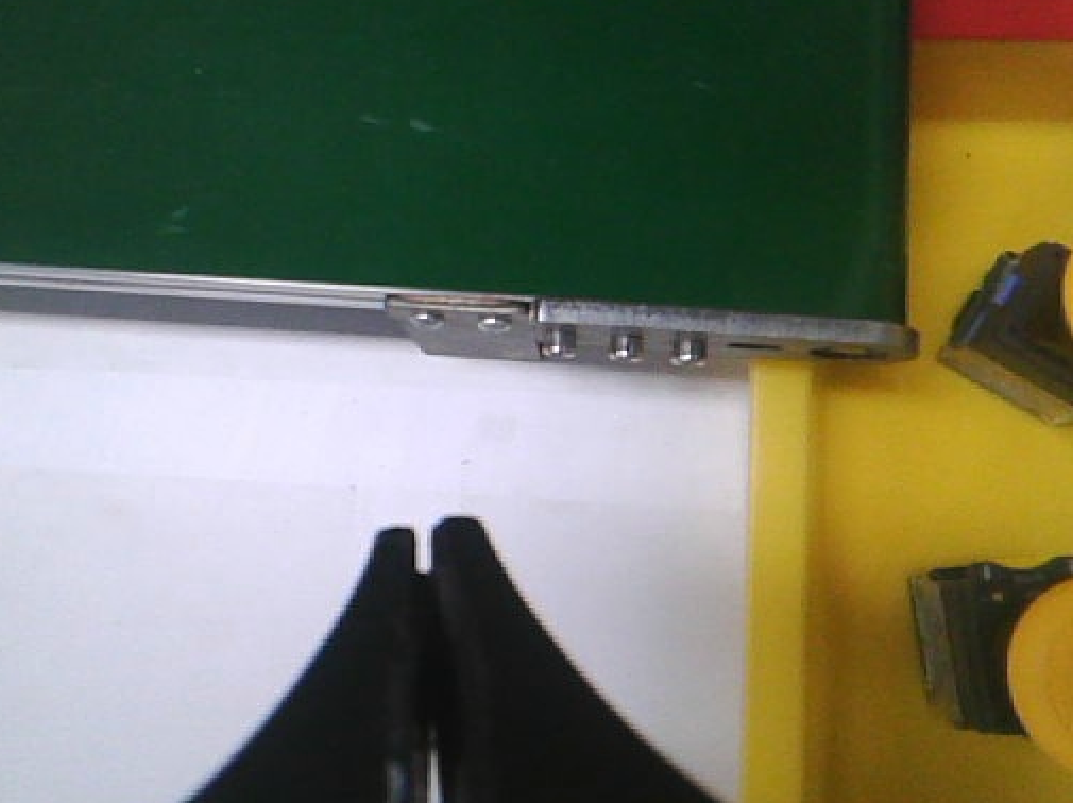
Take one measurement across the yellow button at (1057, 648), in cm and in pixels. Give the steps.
True size ≈ 3.2 cm
Edge pixels: (1057, 585), (1057, 759)
Apparent size = 759 − 585 = 174 px
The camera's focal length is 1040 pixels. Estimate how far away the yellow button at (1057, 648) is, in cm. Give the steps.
Depth = focal length × true size ÷ apparent size = 1040 × 3.2 ÷ 174 = 19.1 cm
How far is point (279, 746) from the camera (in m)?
0.073
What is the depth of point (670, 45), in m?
0.236
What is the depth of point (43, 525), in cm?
30.7
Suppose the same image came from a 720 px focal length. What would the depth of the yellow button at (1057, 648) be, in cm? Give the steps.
Depth = focal length × true size ÷ apparent size = 720 × 3.2 ÷ 174 = 13.2 cm
